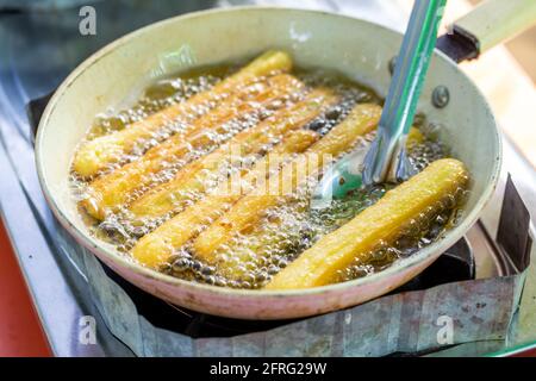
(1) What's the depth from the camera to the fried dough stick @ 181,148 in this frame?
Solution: 707 mm
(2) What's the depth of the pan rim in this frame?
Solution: 575 mm
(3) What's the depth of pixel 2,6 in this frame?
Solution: 847 mm
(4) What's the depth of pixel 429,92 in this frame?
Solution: 744 mm
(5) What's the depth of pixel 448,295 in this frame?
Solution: 613 mm
